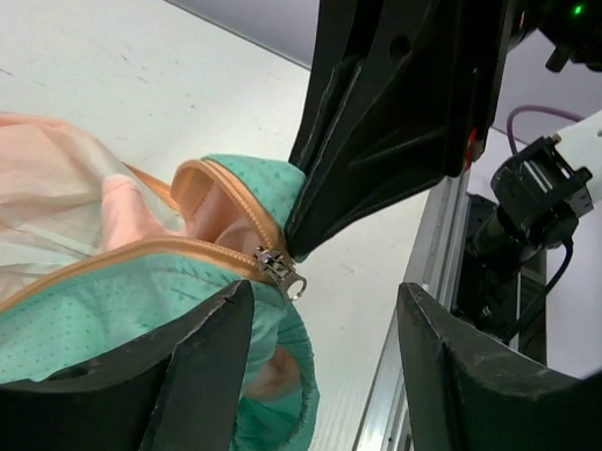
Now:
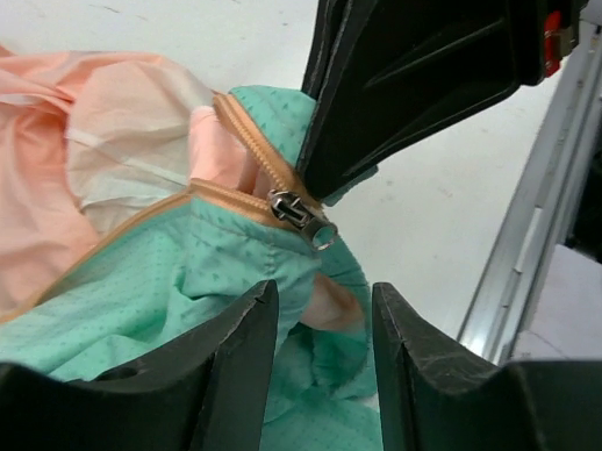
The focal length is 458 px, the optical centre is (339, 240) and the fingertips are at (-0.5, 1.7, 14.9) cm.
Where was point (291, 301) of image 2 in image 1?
[258, 352]
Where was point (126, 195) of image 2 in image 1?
[24, 262]
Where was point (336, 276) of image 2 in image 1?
[281, 332]
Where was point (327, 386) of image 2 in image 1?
out of view
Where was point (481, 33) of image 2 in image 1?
[429, 136]
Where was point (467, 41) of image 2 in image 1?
[420, 141]
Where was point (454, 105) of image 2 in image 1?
[397, 188]
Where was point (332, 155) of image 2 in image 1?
[316, 220]
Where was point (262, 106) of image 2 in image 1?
[252, 173]
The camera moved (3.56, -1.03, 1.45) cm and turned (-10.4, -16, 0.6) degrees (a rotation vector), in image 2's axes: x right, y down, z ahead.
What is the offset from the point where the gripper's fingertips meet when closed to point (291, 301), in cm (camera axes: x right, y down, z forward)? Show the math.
In image 1: (258, 352)
Lens distortion: small
Without the rotation = (258, 352) rotated by (10.4, 16, -0.6) degrees = (388, 266)
Disparity in x = 388 - 291 = 97 px
Pixels from centre = 388 - 339 = 49 px
Depth = (focal length * move right - pixels from centre * move ahead) / disparity = (458 * 3.56 - 49 * 1.45) / 97 = (1630.48 - 71.05) / 97 = 1559.43 / 97 = 16.1 cm
Right of the camera = (x - centre x) * depth / focal length = (291 - 339) * 16.1 / 458 = -1.7 cm
Down from the camera = (y - centre y) * depth / focal length = (301 - 240) * 16.1 / 458 = 2.1 cm
Offset = (right, down, depth) - fingertips = (-1.7, 2.1, 16.1) - (-0.5, 1.7, 14.9) = (-1.2, 0.4, 1.2) cm
Would the fingertips close on that exact spot? maybe
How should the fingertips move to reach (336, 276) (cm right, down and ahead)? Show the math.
In image 1: (281, 332)
Lens distortion: small
Without the rotation = (281, 332) rotated by (10.4, 16, -0.6) degrees = (411, 247)
Disparity in x = 411 - 336 = 75 px
Pixels from centre = 411 - 339 = 72 px
Depth = (focal length * move right - pixels from centre * move ahead) / disparity = (458 * 3.56 - 72 * 1.45) / 75 = (1630.48 - 104.4) / 75 = 1526.08 / 75 = 20.3 cm
Right of the camera = (x - centre x) * depth / focal length = (336 - 339) * 20.3 / 458 = -0.1 cm
Down from the camera = (y - centre y) * depth / focal length = (276 - 240) * 20.3 / 458 = 1.6 cm
Offset = (right, down, depth) - fingertips = (-0.1, 1.6, 20.3) - (-0.5, 1.7, 14.9) = (0.4, -0.1, 5.4) cm
Would the fingertips close on that exact spot? no
